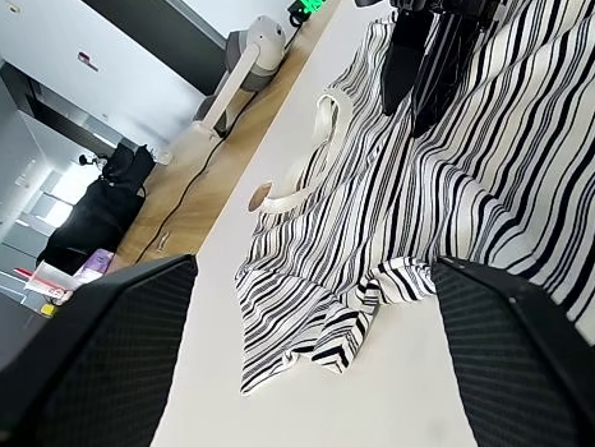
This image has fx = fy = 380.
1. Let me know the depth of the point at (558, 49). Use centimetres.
20.9 cm
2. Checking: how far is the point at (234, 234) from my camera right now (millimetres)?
475 mm
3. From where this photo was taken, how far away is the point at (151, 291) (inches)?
3.1 in
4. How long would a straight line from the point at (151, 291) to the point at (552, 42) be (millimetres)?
249 mm
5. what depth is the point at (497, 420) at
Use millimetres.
68 mm
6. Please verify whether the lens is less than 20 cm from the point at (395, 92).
no
